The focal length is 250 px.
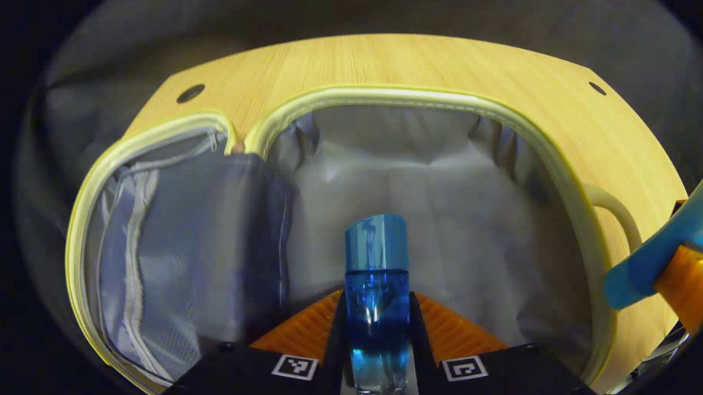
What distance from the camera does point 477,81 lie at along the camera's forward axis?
28.4cm

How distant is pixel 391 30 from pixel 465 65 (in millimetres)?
169

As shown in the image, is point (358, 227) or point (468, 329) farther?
point (358, 227)

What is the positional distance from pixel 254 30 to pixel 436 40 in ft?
1.125

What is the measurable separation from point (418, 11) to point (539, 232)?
44.7 centimetres

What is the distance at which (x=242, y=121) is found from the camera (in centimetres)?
25.7

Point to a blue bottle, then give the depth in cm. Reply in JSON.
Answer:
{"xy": [376, 294], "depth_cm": 11.4}

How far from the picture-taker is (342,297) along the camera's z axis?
13.5 centimetres

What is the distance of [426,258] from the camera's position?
17.0cm

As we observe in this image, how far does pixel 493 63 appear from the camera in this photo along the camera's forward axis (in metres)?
0.316

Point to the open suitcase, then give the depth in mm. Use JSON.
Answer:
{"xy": [427, 195], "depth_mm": 196}

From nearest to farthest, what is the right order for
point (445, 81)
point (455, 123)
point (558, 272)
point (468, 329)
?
point (468, 329)
point (558, 272)
point (455, 123)
point (445, 81)

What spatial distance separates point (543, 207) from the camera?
147mm

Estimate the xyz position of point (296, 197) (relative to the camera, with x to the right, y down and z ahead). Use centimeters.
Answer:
(-4.7, 0.0, 20.2)

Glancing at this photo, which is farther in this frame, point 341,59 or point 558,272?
point 341,59

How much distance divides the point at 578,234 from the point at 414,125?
6.37 inches

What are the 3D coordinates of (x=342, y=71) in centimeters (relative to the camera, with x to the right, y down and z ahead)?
(-1.7, -19.8, 29.9)

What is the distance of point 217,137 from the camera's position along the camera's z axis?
0.177m

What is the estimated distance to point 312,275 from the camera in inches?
6.67
